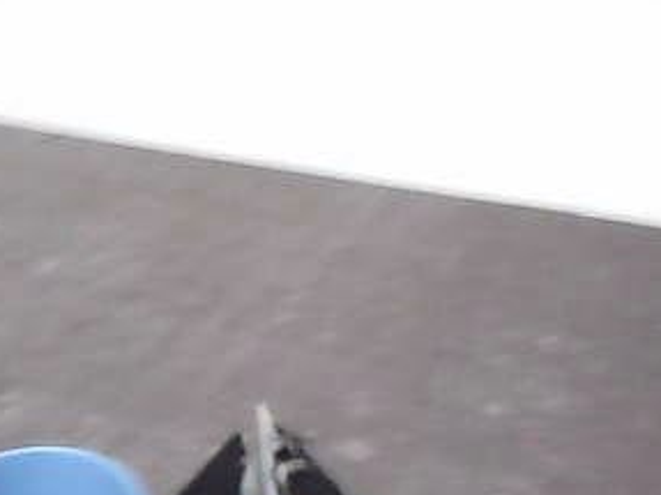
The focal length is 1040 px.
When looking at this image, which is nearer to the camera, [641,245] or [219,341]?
[219,341]

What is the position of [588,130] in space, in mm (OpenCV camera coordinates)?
(185, -85, 765)

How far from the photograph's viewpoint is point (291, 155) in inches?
33.73

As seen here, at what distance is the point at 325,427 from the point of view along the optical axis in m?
0.567

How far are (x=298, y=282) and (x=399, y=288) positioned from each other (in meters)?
0.068

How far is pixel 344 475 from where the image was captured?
532mm

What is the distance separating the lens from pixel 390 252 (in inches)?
29.18

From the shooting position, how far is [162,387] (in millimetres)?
592

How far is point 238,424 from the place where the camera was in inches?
22.28

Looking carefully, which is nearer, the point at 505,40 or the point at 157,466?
the point at 157,466

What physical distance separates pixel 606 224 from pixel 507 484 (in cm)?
31.1

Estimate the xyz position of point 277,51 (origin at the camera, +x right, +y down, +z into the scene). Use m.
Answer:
(-0.042, -0.154, 0.818)

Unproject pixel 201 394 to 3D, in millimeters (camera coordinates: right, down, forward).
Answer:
(-74, 84, 589)

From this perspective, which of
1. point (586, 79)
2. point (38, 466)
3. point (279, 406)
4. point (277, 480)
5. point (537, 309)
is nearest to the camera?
point (277, 480)

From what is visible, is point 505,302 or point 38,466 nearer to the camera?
point 38,466

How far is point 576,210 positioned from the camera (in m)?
0.797

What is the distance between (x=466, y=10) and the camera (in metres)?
0.756

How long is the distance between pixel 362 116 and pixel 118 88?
21.9 centimetres

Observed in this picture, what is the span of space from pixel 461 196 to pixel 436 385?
10.09 inches

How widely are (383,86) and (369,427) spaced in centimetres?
32.3

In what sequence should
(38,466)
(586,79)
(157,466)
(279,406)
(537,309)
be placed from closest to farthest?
(38,466) → (157,466) → (279,406) → (537,309) → (586,79)

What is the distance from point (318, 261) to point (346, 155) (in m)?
0.141

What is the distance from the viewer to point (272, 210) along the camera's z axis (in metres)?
0.798
